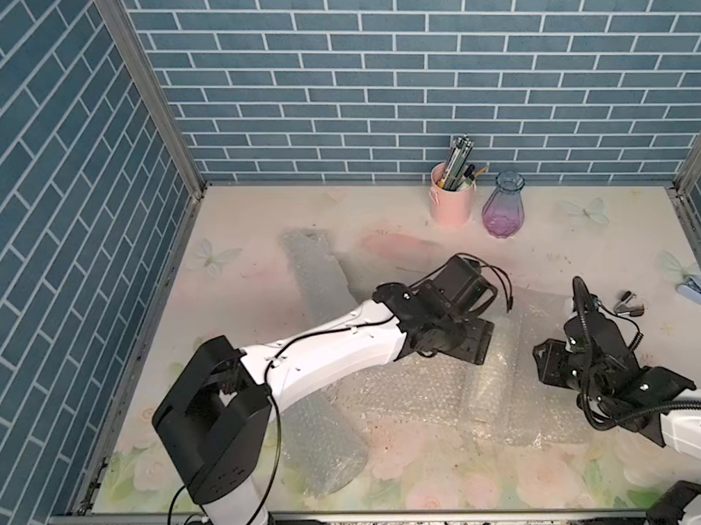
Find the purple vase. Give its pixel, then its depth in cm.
(504, 209), 107.3 cm
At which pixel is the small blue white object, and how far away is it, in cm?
(694, 289), 103.1 cm
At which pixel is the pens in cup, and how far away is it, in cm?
(458, 173), 110.1 cm
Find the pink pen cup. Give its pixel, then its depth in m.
(450, 207), 1.123 m
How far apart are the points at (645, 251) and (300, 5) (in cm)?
86.4
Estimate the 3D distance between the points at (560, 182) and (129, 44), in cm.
98.2
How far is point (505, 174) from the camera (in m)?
1.065
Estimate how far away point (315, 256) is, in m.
1.023
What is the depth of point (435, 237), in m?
1.144
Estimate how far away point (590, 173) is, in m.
1.258
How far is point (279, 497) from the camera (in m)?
0.806
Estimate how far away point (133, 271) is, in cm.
101.0
